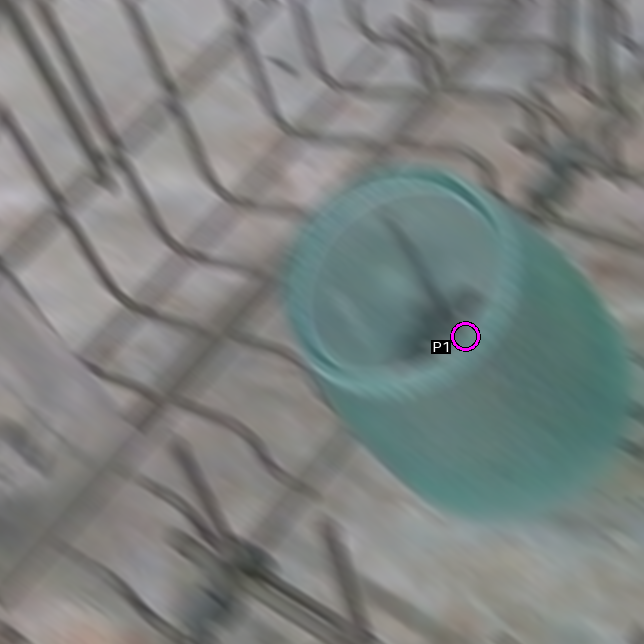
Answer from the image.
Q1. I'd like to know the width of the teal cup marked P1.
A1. 0.064 meters.

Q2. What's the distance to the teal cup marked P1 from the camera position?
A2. 0.238 meters.

